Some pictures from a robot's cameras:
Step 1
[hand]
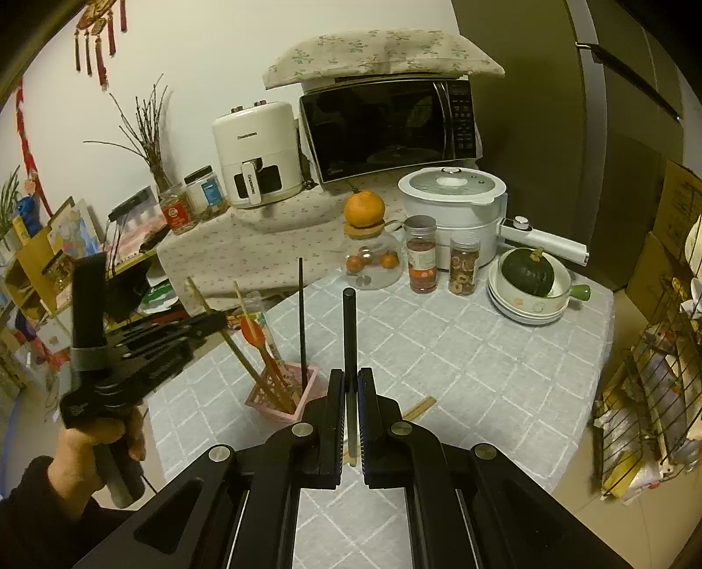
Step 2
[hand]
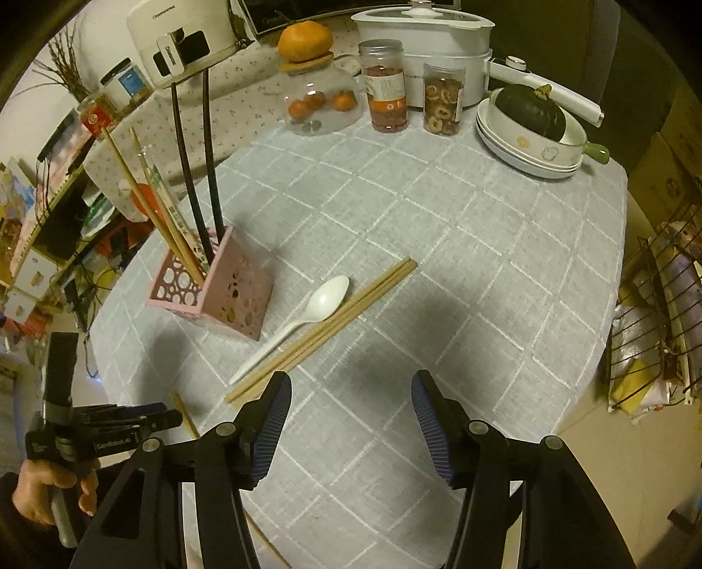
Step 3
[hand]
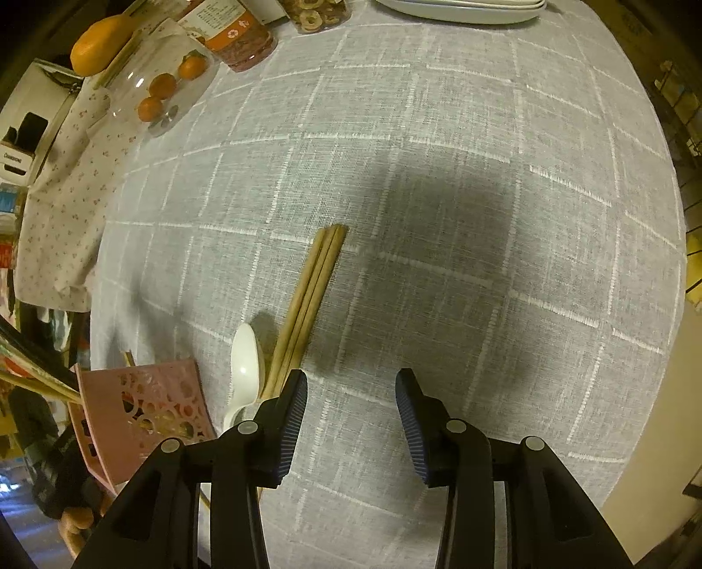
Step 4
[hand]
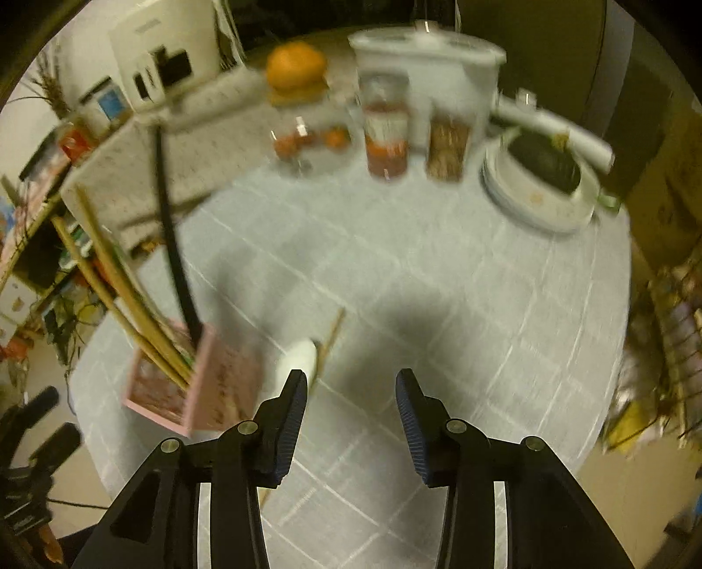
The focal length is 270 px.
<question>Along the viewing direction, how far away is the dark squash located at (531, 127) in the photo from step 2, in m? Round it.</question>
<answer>The camera is 0.22 meters from the dark squash located at (531, 127) in the photo from step 2.</answer>
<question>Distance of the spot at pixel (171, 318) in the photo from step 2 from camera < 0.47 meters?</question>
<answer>yes</answer>
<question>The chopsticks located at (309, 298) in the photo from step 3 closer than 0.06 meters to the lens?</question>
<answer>no</answer>
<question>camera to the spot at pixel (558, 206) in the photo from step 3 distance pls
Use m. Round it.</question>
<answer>0.11 meters, roughly.</answer>
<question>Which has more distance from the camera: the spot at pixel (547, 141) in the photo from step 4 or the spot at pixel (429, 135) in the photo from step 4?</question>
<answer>The more distant is the spot at pixel (429, 135) in the photo from step 4.</answer>
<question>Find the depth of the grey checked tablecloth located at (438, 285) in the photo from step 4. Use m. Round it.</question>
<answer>It's 0.26 meters away.</answer>
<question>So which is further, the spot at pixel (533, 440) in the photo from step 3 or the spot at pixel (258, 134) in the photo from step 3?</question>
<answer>The spot at pixel (258, 134) in the photo from step 3 is farther.</answer>
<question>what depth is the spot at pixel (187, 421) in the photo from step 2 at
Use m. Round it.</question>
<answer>It's about 0.24 meters away.</answer>
